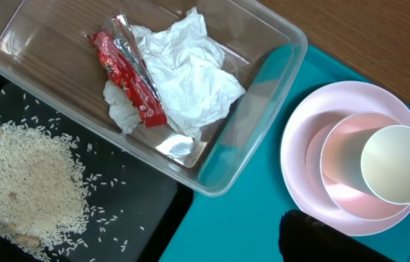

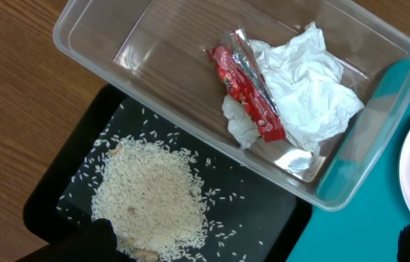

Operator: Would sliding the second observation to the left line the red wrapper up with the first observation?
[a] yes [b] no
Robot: a
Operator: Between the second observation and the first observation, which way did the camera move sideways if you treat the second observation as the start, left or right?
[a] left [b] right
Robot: b
